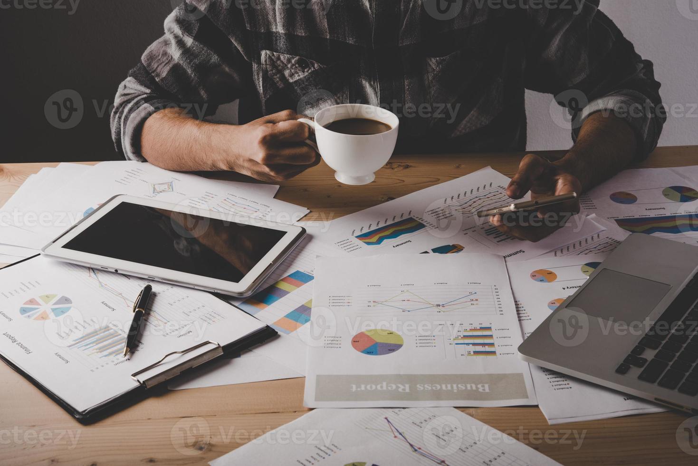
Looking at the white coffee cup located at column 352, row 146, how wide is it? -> 9.8 centimetres
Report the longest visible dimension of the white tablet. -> 26.5 centimetres
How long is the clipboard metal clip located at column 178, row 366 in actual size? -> 8.3 centimetres
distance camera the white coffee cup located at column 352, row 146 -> 86.8 centimetres
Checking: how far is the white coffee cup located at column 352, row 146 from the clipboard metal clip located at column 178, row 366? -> 33.4 centimetres
